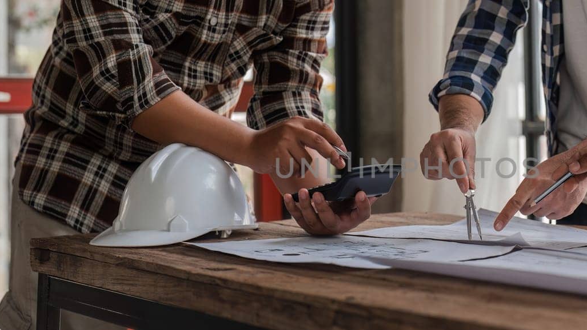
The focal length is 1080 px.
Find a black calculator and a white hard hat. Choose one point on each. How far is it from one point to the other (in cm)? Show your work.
Black calculator: at (359, 183), depth ≈ 182.5 cm
White hard hat: at (179, 200), depth ≈ 180.0 cm
Offset across the image ≈ 30.1 cm
Depth offset = 182.5 - 180.0 = 2.5 cm
Straight-line distance = sqrt(offset across the image^2 + depth offset^2) = sqrt(30.1^2 + 2.5^2) = 30.2 cm
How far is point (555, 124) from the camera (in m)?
2.233
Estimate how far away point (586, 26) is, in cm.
218.0
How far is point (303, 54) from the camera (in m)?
2.224
